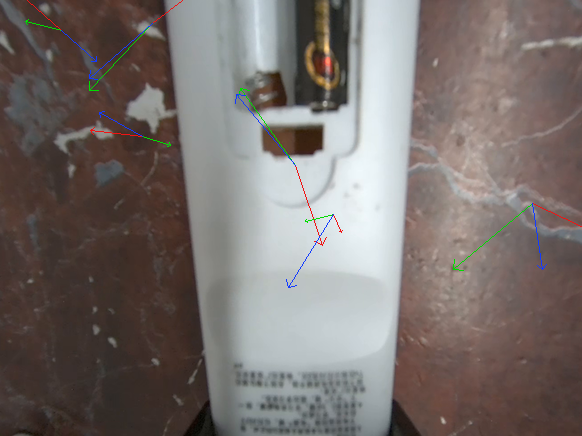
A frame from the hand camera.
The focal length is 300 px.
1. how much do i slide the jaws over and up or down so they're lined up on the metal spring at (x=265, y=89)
0.007 metres to the left, then 0.087 metres up
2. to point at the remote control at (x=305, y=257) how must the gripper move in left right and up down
0.001 metres to the right, then 0.056 metres up
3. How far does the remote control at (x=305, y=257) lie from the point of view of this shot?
0.066 metres
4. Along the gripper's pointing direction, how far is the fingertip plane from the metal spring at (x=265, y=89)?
0.006 metres
